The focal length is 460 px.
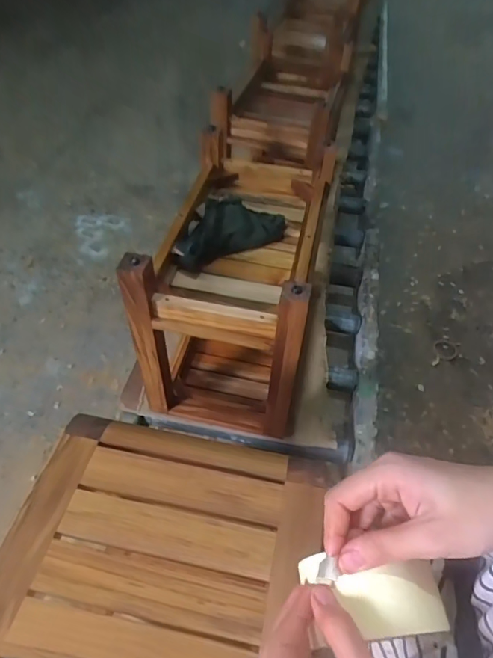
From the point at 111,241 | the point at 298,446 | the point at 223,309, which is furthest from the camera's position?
the point at 111,241

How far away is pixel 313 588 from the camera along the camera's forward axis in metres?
0.278

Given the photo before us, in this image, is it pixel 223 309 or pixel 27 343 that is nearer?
pixel 223 309

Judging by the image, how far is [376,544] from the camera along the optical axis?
269 millimetres

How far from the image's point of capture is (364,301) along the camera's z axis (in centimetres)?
136.1

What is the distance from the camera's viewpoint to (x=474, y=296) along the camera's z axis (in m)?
1.903

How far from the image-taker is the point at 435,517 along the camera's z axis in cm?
26.3

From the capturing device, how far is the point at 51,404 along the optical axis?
1.527 metres

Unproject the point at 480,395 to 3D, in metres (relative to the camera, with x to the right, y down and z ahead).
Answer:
(0.834, 0.238, 1.635)

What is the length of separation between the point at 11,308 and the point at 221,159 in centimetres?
113.0

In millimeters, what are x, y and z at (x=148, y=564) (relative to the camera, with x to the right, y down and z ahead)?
(-93, 223, 436)

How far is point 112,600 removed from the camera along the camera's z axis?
0.415 metres

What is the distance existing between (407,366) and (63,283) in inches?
55.01

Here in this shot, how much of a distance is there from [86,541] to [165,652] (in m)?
0.124

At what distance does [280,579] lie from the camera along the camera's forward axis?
0.433 meters

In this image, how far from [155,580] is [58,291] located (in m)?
1.594

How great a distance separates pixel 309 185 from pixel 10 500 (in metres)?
1.196

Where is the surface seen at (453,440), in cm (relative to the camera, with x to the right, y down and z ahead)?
(67.7, 36.4, 150.6)

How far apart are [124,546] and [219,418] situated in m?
0.576

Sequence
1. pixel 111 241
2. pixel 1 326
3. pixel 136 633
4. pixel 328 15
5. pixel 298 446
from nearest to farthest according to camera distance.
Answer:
pixel 136 633 < pixel 298 446 < pixel 328 15 < pixel 1 326 < pixel 111 241

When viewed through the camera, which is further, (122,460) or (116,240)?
(116,240)

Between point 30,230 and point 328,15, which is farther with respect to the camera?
point 30,230

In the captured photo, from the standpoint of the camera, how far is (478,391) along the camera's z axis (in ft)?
5.406
